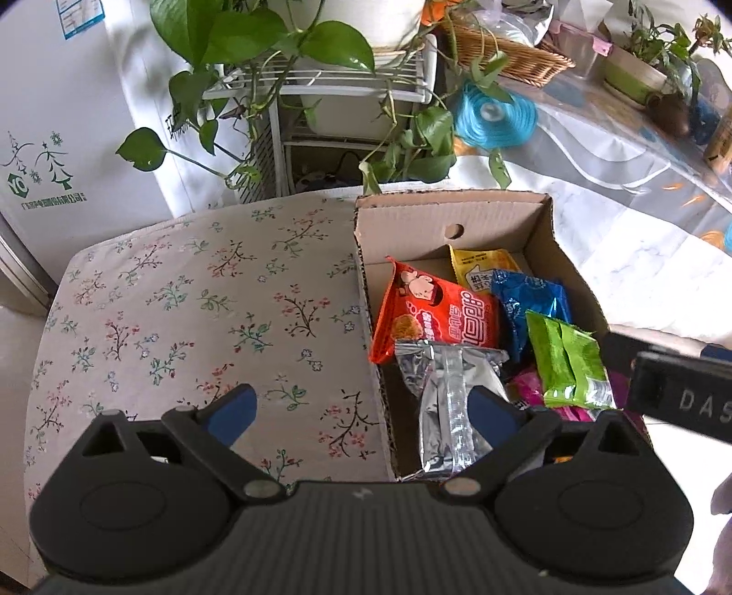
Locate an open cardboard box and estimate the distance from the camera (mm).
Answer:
(453,220), 298 mm

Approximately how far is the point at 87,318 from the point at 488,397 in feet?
1.344

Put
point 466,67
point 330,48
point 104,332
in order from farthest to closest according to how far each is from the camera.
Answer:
1. point 466,67
2. point 104,332
3. point 330,48

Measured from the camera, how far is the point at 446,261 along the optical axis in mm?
332

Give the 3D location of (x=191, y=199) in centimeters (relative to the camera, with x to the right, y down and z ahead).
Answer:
(-23.5, -14.9, 41.1)

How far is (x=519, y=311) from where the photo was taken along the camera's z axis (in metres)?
0.249

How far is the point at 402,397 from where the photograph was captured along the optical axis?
0.721 feet

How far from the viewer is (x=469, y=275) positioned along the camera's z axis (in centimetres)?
31.0

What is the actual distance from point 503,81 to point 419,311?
0.356m

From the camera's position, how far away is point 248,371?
0.910 feet

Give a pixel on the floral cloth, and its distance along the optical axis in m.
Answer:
(183, 311), 0.310 m

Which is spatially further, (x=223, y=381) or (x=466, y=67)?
(x=466, y=67)

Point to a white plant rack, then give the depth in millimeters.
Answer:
[320, 87], 273 millimeters

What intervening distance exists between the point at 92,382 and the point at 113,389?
0.109ft

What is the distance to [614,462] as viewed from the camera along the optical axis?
57mm

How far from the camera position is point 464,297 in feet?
0.837

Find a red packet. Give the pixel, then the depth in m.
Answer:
(435,321), 0.232 m

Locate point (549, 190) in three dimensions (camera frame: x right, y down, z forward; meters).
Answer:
(0.274, -0.171, 0.423)

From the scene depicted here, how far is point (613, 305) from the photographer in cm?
58.7

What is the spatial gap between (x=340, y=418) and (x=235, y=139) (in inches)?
19.32

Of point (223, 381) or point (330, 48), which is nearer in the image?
point (330, 48)
